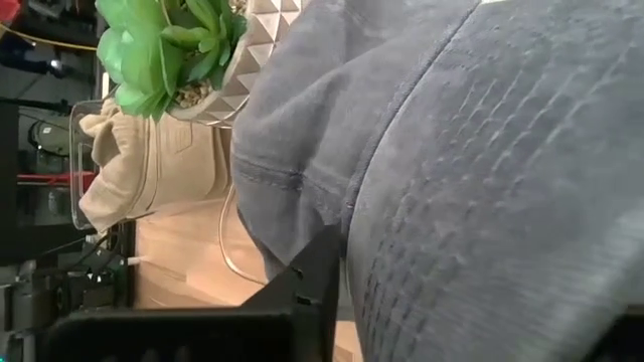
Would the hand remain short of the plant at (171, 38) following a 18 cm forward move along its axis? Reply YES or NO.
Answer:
NO
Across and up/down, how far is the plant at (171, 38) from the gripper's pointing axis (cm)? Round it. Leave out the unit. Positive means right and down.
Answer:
(-10, -7)
